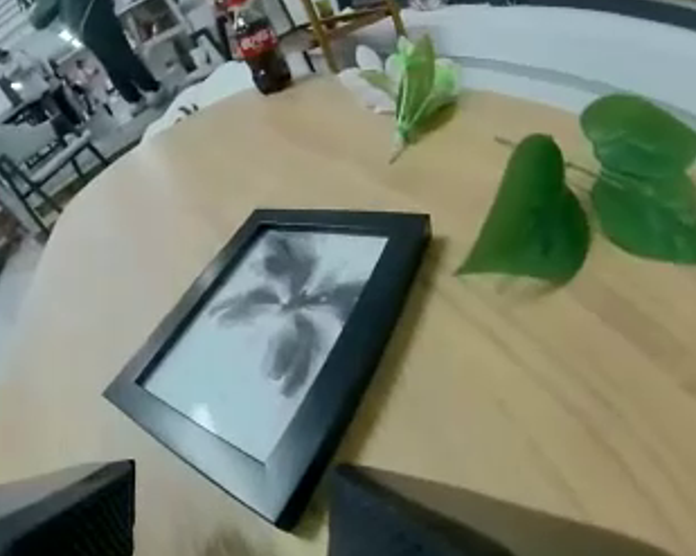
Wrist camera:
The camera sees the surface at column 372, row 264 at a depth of 17.1 cm.
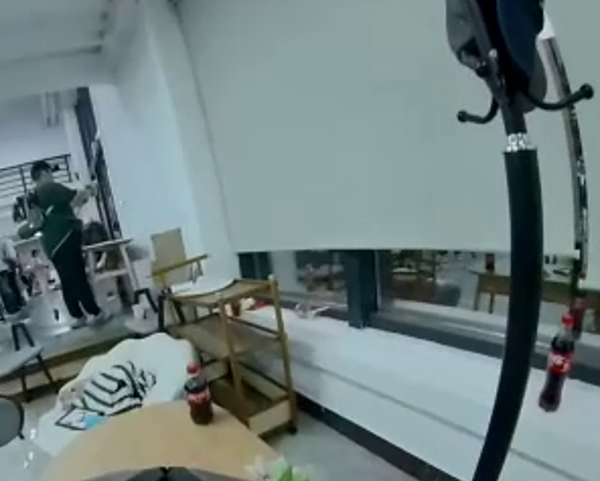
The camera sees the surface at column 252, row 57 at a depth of 153.1 cm.
